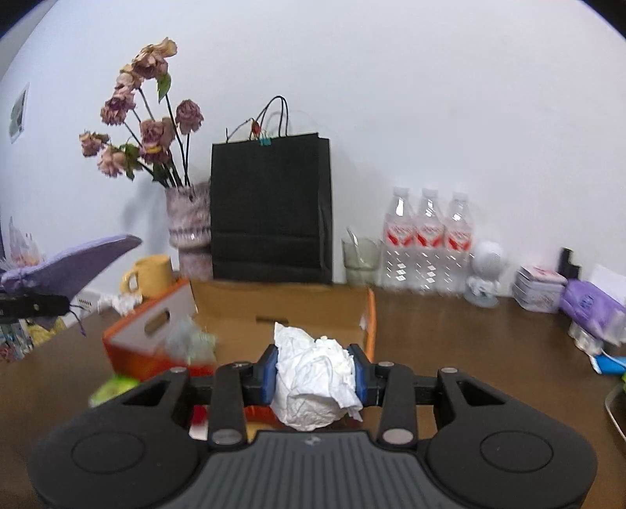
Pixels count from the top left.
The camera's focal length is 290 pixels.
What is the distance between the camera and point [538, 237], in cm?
52.2 centimeters

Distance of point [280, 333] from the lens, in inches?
5.5 inches

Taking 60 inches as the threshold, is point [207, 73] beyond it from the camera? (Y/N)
N

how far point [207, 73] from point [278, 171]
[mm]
408 millimeters

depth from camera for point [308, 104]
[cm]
56.9 centimeters

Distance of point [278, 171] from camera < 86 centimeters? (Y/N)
Y

